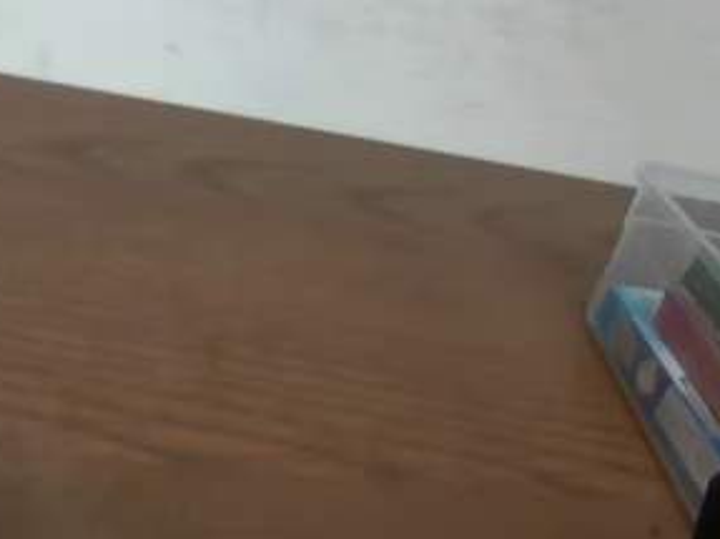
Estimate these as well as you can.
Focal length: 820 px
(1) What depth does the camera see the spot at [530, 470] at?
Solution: 38.0 centimeters
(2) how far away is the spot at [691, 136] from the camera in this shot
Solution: 70.0 centimeters
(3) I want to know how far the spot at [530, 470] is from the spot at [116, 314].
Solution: 20.4 centimeters
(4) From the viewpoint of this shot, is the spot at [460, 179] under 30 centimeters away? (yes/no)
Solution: no
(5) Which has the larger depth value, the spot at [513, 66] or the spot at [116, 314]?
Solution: the spot at [513, 66]
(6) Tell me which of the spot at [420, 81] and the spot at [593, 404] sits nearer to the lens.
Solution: the spot at [593, 404]
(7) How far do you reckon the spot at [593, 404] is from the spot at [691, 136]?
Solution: 35.5 centimeters
